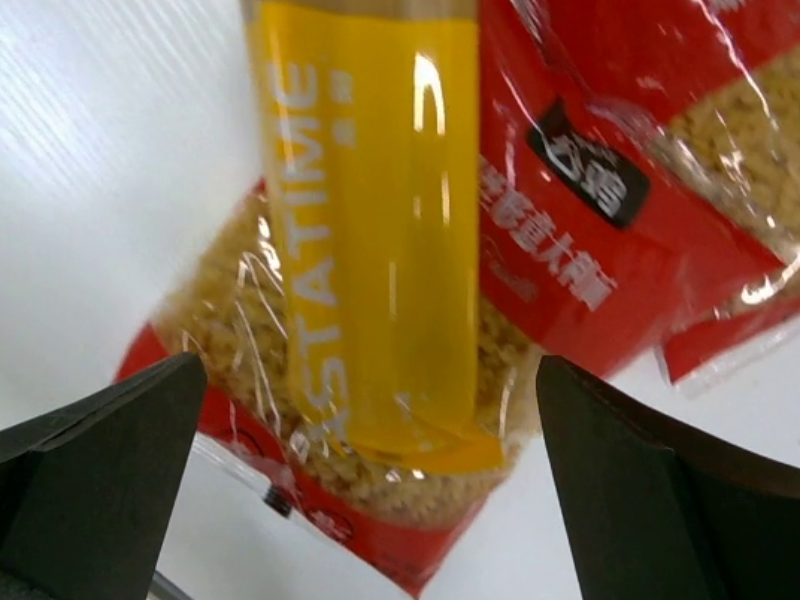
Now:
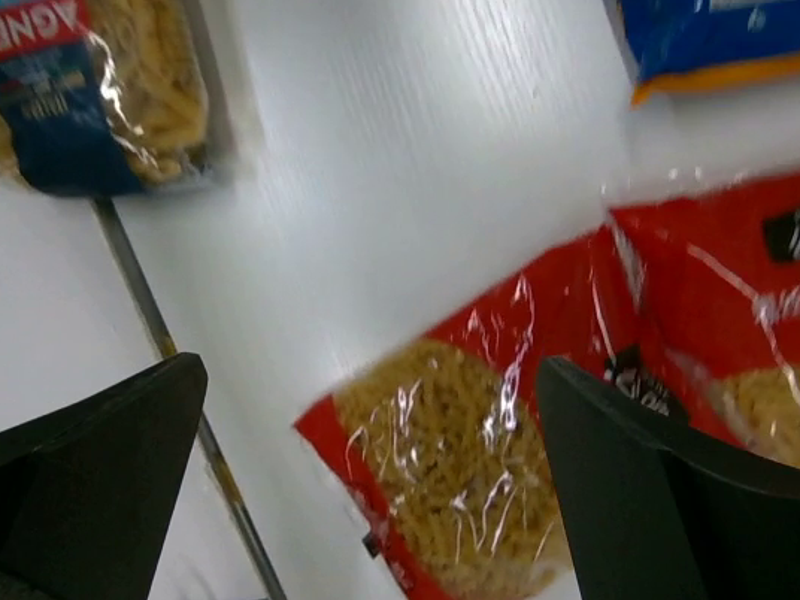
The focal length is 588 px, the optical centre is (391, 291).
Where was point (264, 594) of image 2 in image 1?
out of view
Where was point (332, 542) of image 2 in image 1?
[228, 516]
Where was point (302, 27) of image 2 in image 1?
out of view
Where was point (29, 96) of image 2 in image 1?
out of view
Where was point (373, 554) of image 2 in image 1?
[285, 511]
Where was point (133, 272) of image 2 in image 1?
out of view
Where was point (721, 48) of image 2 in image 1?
out of view
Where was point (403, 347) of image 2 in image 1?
[232, 219]
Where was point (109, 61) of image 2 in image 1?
out of view
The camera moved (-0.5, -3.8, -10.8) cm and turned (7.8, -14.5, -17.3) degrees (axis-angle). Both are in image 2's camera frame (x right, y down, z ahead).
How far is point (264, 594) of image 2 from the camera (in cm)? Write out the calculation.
Same point in image 1: out of view, so can't triangulate
Depth by eye ≈ 42.1 cm
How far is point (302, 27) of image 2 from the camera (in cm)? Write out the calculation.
Same point in image 1: out of view, so can't triangulate
Depth by eye ≈ 32.5 cm
